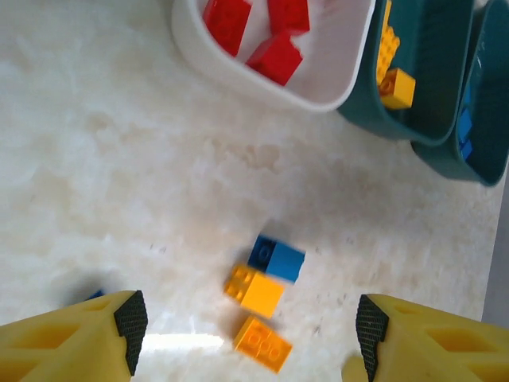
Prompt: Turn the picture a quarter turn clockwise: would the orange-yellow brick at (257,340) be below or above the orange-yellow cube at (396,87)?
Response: Above.

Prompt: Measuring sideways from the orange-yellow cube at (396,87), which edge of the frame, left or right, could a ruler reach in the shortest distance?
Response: Right.

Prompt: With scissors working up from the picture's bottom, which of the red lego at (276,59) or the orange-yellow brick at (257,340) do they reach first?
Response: The orange-yellow brick.

